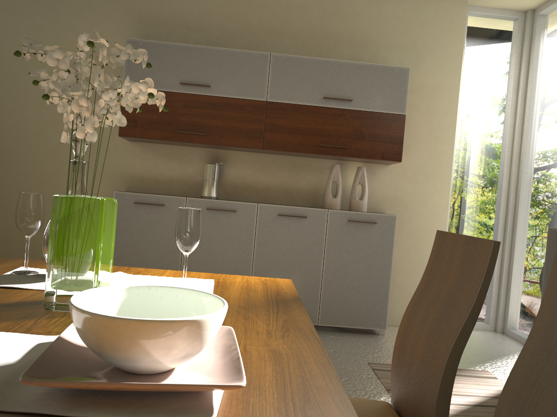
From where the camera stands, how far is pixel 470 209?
4.51 m

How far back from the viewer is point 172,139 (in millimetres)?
3881

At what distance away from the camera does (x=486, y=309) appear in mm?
4545

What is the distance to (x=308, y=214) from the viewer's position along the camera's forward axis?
396cm

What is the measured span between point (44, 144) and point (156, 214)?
122 cm

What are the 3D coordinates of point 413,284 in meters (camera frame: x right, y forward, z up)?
(1.22, 4.38, -0.69)

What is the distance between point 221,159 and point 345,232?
4.12 ft

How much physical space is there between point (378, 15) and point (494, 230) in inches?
88.6

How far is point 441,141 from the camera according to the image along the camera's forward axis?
4356 mm

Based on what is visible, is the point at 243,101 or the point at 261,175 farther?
the point at 261,175

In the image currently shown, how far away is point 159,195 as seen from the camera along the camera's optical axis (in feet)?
12.8

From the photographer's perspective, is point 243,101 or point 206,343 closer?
point 206,343

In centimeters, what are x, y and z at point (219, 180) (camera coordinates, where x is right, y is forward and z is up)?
(-49, 400, 23)

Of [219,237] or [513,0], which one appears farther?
[513,0]

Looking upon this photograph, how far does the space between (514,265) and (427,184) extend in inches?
43.3

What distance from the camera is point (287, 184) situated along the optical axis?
429 cm

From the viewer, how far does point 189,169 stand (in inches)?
167

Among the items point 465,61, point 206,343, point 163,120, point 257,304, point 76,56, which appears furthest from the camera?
point 465,61

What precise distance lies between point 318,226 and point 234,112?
1156mm

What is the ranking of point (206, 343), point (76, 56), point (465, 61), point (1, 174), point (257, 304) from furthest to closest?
point (465, 61), point (1, 174), point (257, 304), point (76, 56), point (206, 343)

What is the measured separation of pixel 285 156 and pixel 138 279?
2956mm

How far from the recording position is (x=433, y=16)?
14.2 ft

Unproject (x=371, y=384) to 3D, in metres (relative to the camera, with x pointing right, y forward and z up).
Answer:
(0.56, 2.92, -1.06)
